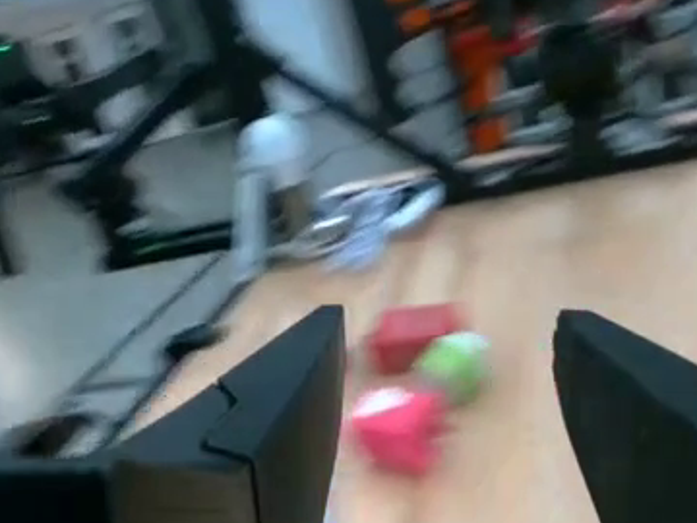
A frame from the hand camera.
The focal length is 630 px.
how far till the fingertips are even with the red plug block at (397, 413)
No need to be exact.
0.18 metres
